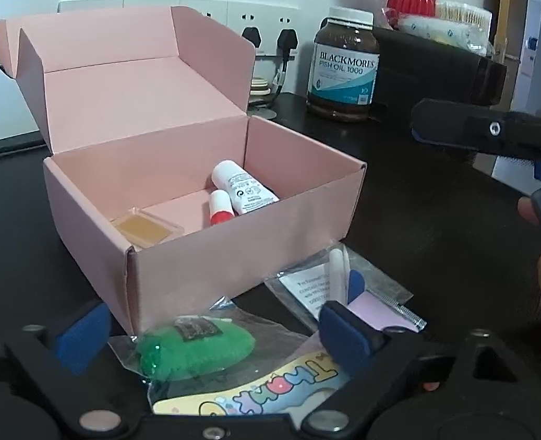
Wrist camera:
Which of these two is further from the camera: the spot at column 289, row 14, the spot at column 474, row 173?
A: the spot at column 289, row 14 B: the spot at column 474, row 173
A
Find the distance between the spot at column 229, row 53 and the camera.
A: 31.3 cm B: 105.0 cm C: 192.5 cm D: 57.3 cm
A
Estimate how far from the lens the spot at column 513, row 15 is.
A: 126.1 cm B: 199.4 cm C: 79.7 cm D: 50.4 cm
A
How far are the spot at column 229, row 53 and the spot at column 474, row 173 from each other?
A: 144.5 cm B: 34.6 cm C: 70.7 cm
B
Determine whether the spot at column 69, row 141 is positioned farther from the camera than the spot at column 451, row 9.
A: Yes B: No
B
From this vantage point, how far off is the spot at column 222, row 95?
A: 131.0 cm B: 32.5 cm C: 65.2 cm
B
